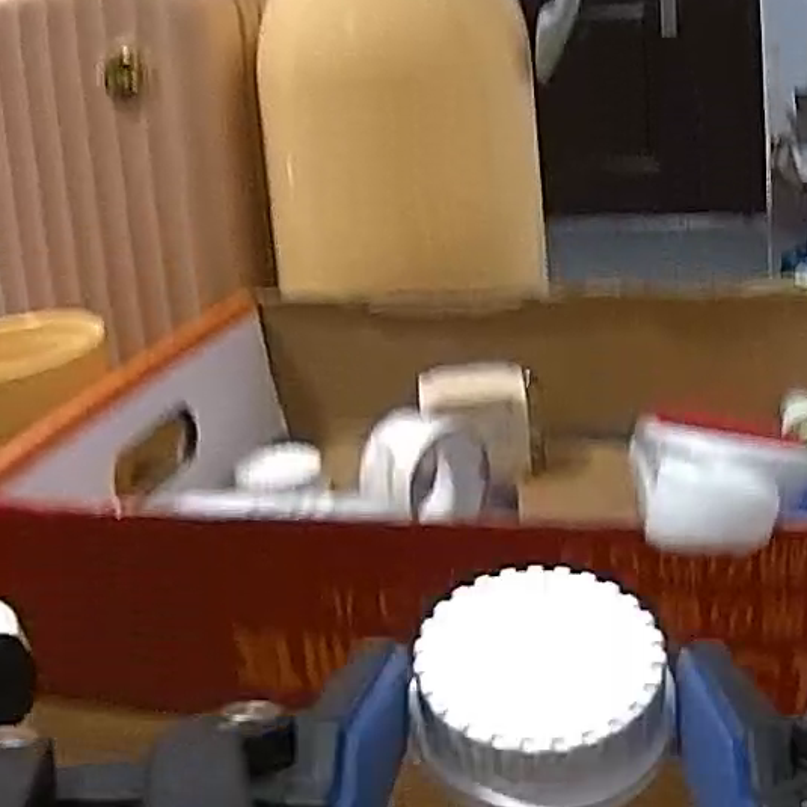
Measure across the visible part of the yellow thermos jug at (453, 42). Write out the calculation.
Physical size ≈ 14.5 cm
Opposite edges: (263, 20), (561, 56)
Size in pixels = √((561 − 263)² + (56 − 20)²) = 300 px
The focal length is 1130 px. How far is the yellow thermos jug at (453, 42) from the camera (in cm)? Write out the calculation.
Distance = focal length × physical size / size in pixels = 1130 × 14.5 / 300 = 54.6 cm
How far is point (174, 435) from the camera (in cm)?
43.3
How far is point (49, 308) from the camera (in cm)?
55.8
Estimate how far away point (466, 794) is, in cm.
13.7
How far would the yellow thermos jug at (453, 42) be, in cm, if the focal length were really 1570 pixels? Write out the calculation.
Distance = focal length × physical size / size in pixels = 1570 × 14.5 / 300 = 75.9 cm
